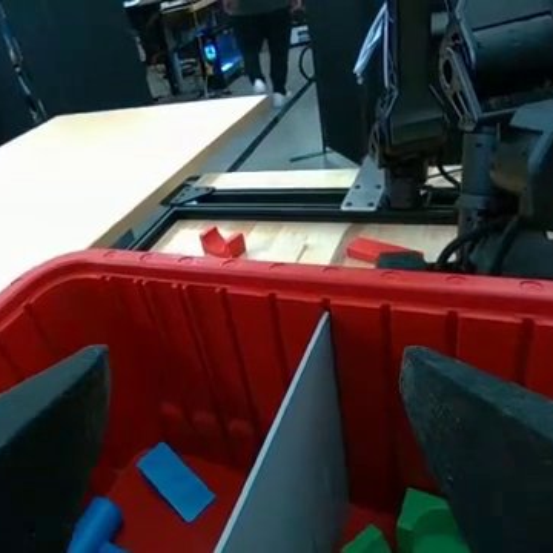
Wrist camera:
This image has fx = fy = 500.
Operator: How far must the arm move sideways so the gripper is aligned with the grey divider, in centimetres? A rough figure will do.
Robot: The side-to-side move that centers the gripper on the grey divider is 3 centimetres right.
Operator: Give the along-axis distance from the fingertip plane to the grey divider. Give it in centimetres. A rough figure will do.
Robot: Measured along the approach axis, the fingertips are short of the grey divider by 9 centimetres.
